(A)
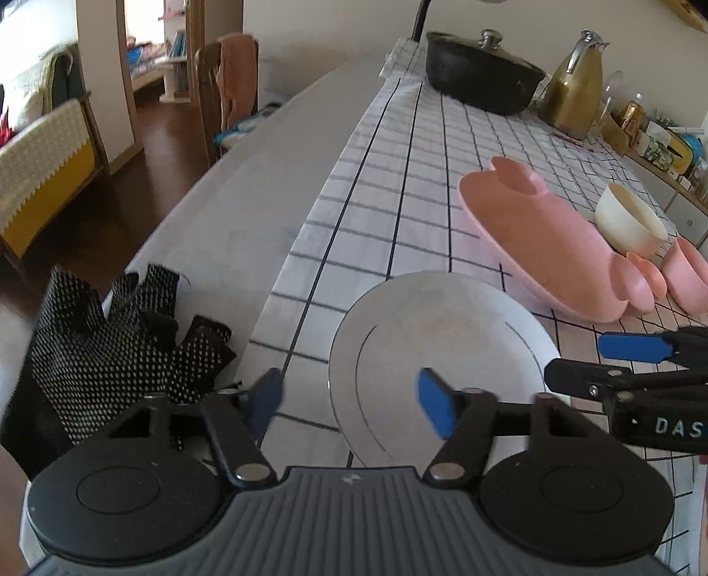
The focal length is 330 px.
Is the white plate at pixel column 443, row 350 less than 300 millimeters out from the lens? yes
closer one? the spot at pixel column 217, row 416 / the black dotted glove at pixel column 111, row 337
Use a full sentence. The nearer one is the spot at pixel column 217, row 416.
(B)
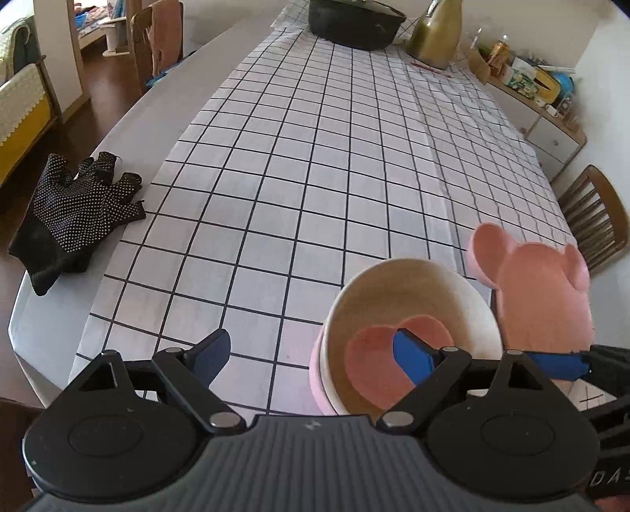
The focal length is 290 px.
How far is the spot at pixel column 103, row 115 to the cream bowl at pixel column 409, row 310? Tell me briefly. I get 2151 millimeters.
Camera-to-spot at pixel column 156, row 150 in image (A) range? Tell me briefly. It's about 1728 millimeters away.
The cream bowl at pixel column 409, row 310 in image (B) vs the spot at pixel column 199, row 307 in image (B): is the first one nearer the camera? yes
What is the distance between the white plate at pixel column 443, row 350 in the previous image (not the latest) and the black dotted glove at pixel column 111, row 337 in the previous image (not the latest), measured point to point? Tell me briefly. The distance is about 200 millimeters.
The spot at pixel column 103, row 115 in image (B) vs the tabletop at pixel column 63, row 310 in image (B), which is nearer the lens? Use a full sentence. The nearer one is the tabletop at pixel column 63, row 310 in image (B).
